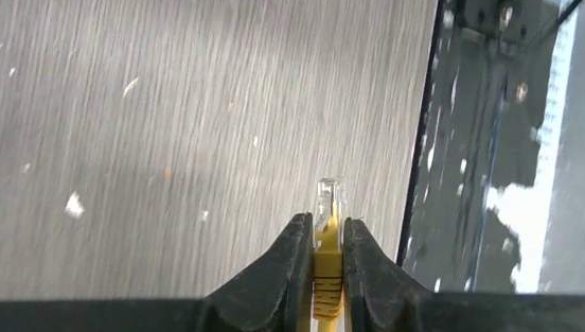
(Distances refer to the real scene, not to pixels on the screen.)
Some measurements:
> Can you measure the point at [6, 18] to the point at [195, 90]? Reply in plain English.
Straight-line distance, the point at [6, 18] to the point at [195, 90]: 0.088 m.
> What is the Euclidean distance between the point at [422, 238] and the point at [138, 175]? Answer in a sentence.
The point at [422, 238] and the point at [138, 175] are 0.182 m apart.
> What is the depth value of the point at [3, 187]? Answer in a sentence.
As far as I can tell, the point at [3, 187] is 0.222 m from the camera.
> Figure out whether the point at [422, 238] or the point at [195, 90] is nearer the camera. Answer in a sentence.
Between the point at [195, 90] and the point at [422, 238], the one more in the foreground is the point at [195, 90].
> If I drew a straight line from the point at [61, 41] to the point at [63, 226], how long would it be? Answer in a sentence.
The real-world distance between the point at [61, 41] and the point at [63, 226] is approximately 0.088 m.
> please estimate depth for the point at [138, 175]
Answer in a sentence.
In this image, the depth of the point at [138, 175] is roughly 0.241 m.
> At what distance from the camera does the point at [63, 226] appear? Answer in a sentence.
The point at [63, 226] is at a depth of 0.230 m.
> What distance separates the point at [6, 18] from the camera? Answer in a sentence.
The distance between the lens and the point at [6, 18] is 0.219 m.
